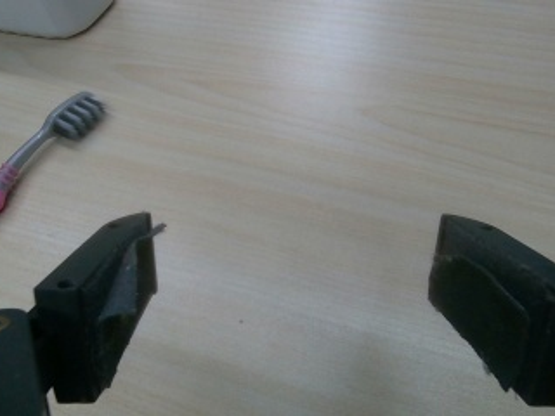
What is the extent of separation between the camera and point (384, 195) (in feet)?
0.55

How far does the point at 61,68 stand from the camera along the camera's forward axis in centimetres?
22.6

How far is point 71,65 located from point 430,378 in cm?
25.2

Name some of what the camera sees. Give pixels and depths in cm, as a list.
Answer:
- grey holder (4, 18): 23.0 cm

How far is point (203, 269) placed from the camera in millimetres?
153

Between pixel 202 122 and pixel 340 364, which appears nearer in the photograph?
pixel 340 364

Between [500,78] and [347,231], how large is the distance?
0.422 ft

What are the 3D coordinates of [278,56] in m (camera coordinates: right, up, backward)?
(0.000, 0.090, -0.224)

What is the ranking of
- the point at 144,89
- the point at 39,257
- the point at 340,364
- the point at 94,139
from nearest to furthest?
1. the point at 340,364
2. the point at 39,257
3. the point at 94,139
4. the point at 144,89

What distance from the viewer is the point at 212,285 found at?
0.15 metres

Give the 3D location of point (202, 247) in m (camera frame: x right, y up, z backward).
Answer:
(-0.032, -0.017, -0.159)

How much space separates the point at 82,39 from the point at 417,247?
240mm

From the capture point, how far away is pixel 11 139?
19.5cm

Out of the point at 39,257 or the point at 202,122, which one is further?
the point at 202,122

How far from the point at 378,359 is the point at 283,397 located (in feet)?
0.12

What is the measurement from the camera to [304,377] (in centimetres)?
13.1

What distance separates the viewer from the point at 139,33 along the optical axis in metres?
0.24

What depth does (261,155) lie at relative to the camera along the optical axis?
18.4 centimetres
